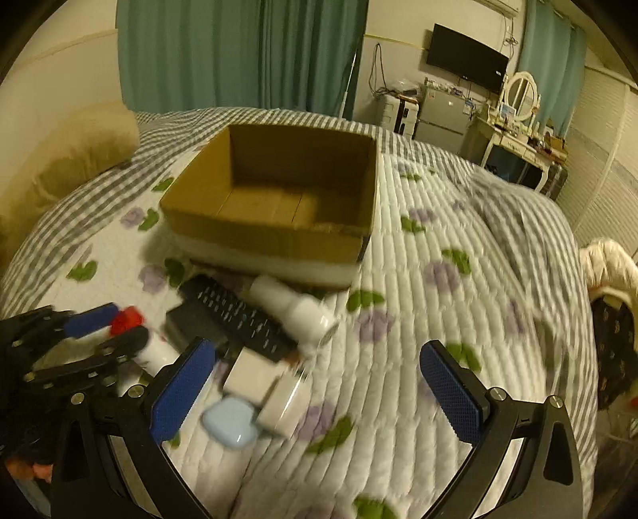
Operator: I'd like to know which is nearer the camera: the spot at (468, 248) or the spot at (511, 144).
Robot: The spot at (468, 248).
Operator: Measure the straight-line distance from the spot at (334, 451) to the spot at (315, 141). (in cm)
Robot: Around 36 cm.
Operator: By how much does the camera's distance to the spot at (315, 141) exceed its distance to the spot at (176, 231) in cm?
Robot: Around 8 cm.
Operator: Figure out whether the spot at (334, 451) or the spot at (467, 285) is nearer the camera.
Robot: The spot at (334, 451).
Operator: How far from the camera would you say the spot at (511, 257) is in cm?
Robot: Around 22 cm.
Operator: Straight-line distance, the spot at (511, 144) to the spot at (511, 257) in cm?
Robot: Around 201 cm.
